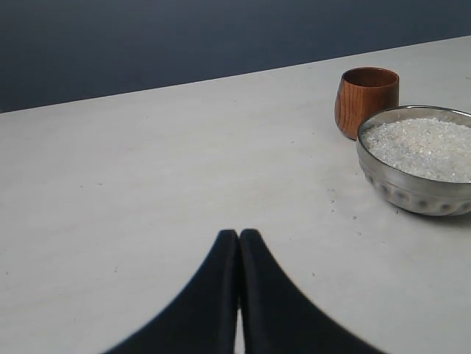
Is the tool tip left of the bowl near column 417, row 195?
Yes
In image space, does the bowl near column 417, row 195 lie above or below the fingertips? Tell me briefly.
The bowl near column 417, row 195 appears above the fingertips in the 2D image.
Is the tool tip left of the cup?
Yes
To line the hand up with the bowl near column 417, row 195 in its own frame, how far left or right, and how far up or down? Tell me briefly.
Shift 6.1 inches to the right and 2.6 inches down.
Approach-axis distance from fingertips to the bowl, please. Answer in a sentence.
The axial distance from the jaws to the bowl is 7.2 inches.
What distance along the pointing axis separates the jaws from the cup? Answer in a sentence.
The fingertips would come level with the cup after a forward move of 12.9 inches.
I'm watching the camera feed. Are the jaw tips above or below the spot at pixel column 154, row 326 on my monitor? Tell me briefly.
The jaw tips appear above the spot at pixel column 154, row 326 in the photo.
